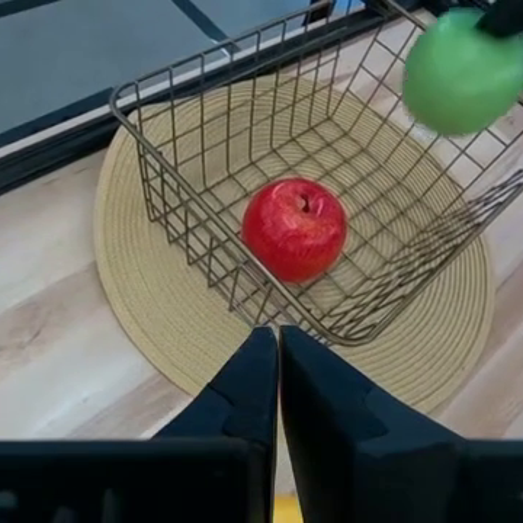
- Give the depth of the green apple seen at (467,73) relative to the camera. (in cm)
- 29.0 centimeters.
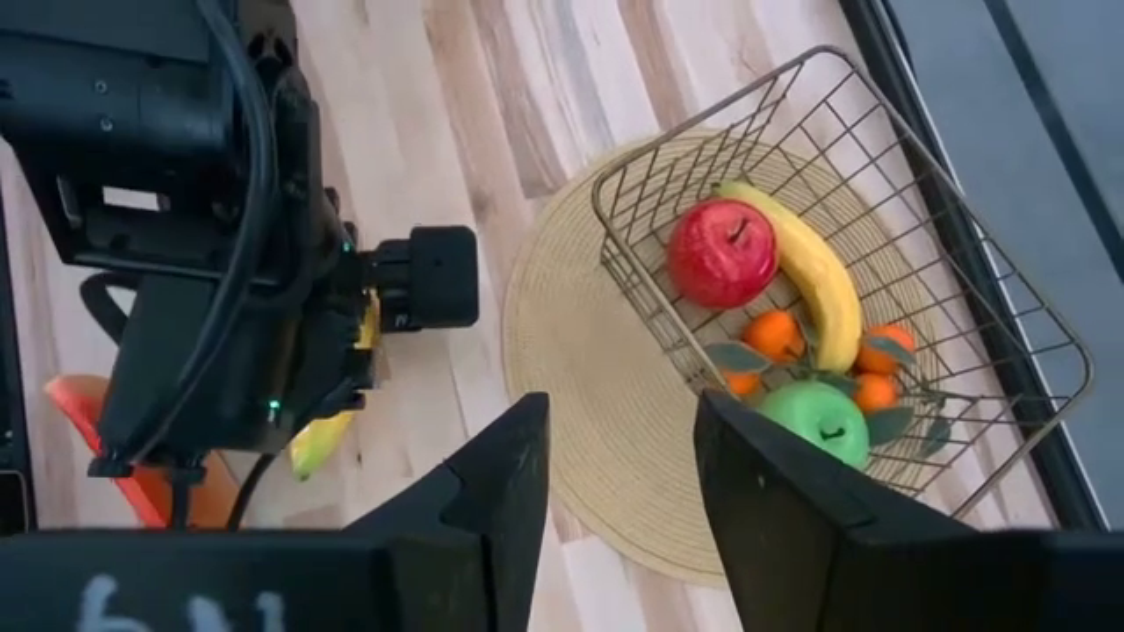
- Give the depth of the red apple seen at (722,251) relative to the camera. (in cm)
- 40.0 centimeters.
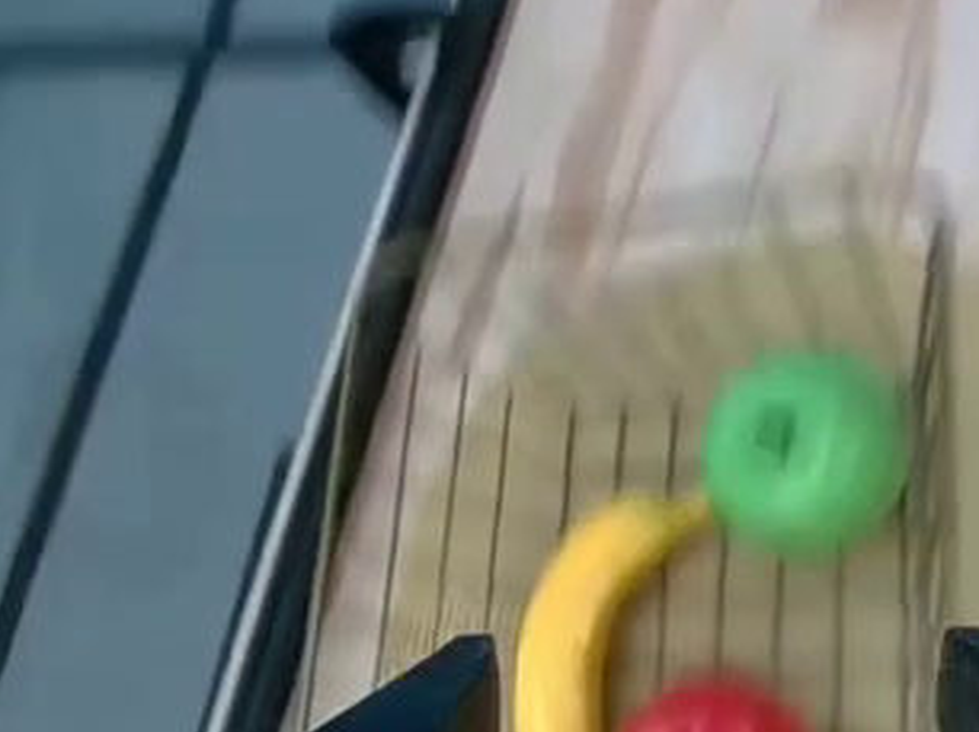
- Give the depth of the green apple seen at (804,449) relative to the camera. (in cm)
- 37.4 centimeters.
